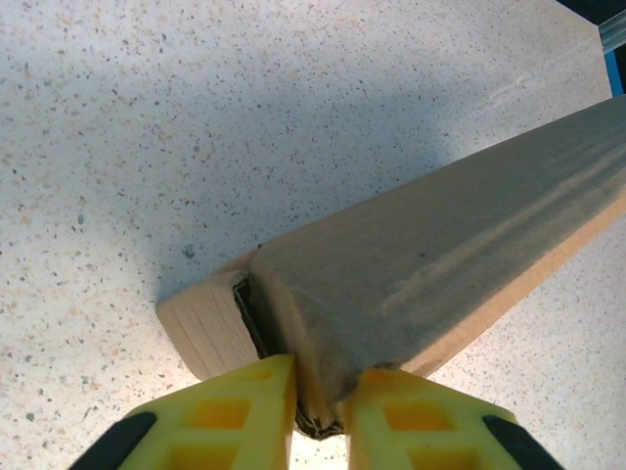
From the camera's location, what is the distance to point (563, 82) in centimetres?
53.6

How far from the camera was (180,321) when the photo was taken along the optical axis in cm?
19.0

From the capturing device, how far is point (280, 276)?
9.7cm

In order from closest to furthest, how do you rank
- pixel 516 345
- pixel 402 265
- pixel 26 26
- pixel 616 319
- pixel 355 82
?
pixel 402 265 < pixel 26 26 < pixel 355 82 < pixel 516 345 < pixel 616 319

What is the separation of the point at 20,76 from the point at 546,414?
510 millimetres

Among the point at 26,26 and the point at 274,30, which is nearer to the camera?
the point at 26,26

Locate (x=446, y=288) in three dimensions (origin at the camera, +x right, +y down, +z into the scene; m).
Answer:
(0.035, 0.014, 0.100)

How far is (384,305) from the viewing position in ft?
0.293

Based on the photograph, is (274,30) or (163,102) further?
(274,30)

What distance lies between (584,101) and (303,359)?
658 millimetres

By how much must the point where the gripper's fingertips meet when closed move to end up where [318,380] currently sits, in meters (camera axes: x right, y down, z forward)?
(0.000, -0.002, -0.010)

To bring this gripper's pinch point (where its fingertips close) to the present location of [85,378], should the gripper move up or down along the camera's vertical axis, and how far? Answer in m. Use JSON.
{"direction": "down", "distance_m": 0.044}

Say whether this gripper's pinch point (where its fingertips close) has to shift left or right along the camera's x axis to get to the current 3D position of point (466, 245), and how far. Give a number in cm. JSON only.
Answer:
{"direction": "right", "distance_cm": 4.4}

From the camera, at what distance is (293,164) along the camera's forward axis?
296 mm

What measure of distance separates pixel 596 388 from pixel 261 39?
50.2cm

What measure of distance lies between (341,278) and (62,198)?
196 millimetres

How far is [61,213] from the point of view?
0.215 m

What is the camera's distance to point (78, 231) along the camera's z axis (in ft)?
0.714

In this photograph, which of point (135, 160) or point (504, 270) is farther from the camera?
point (135, 160)

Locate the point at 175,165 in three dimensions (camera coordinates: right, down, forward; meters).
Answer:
(-0.091, -0.045, 0.252)

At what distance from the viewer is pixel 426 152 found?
14.59 inches

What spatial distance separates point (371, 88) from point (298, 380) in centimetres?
31.6

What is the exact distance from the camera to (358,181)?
323mm

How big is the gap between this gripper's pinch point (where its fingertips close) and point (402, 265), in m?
0.036

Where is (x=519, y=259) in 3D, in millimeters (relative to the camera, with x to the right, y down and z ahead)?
(63, 8, 115)

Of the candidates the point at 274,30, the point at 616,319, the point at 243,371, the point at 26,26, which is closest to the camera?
the point at 243,371

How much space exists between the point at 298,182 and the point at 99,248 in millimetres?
144
